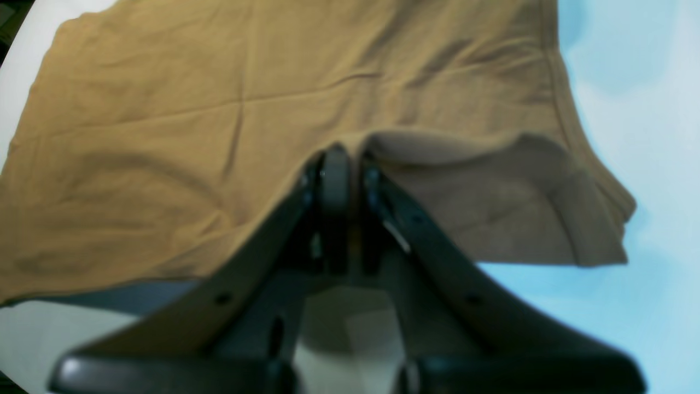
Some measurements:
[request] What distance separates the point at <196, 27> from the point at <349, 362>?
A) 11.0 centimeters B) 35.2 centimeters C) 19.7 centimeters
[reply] B
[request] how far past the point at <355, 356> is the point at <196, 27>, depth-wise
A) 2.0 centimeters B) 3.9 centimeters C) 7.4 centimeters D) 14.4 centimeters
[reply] D
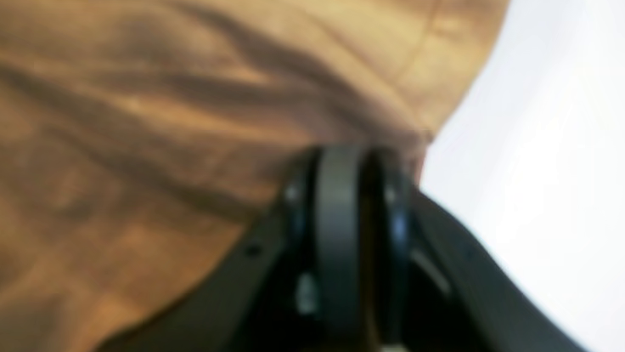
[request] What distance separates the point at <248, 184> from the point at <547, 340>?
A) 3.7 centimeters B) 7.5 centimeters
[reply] B
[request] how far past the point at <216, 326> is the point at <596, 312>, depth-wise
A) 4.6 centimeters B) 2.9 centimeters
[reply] A
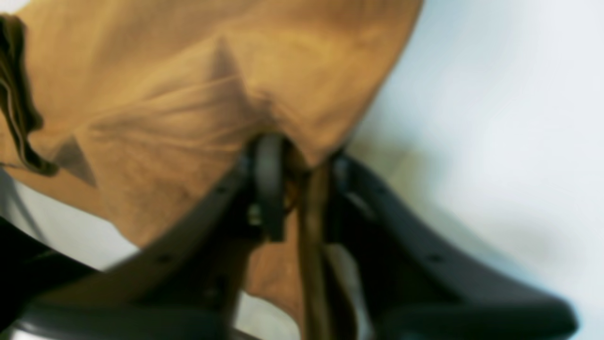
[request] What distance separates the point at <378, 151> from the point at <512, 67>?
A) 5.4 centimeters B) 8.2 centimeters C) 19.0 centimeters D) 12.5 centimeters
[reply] A
